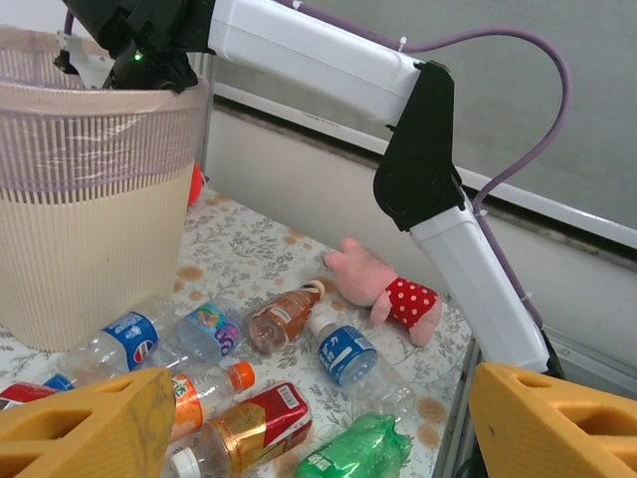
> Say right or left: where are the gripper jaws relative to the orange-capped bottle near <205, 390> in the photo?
Right
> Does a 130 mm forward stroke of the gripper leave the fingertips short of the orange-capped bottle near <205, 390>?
Yes
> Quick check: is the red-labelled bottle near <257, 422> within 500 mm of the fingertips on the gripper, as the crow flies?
Yes
